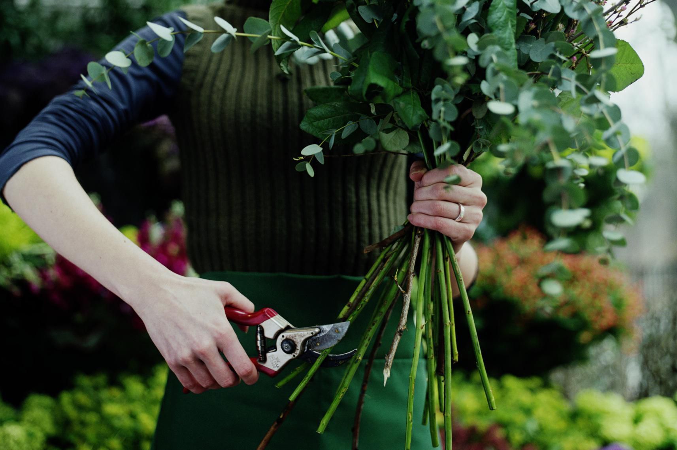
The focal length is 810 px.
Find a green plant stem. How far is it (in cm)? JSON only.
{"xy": [363, 348], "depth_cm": 81.1}
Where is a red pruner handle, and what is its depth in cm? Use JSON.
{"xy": [256, 364], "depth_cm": 84.2}
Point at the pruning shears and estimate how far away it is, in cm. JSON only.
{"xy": [289, 340], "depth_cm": 83.6}
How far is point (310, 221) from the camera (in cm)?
102.2
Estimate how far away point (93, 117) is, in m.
0.920
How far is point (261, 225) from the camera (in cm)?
102.2
